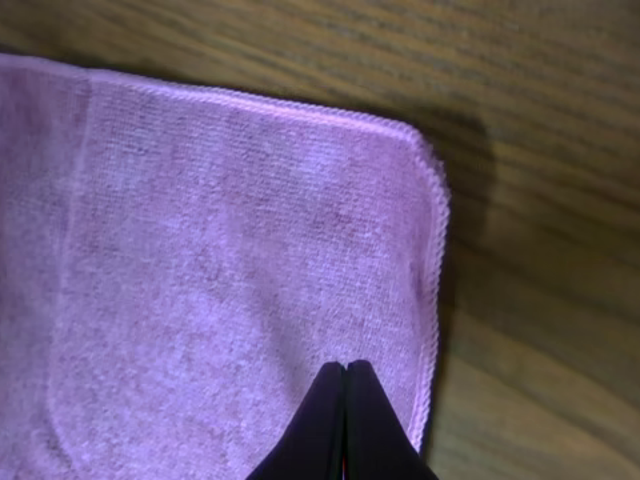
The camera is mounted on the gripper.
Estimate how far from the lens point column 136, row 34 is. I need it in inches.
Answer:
Approximately 6.4 inches.
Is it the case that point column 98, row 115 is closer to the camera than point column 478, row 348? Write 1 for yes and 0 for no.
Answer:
0
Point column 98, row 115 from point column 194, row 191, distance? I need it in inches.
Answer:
Around 1.9 inches, point to point.
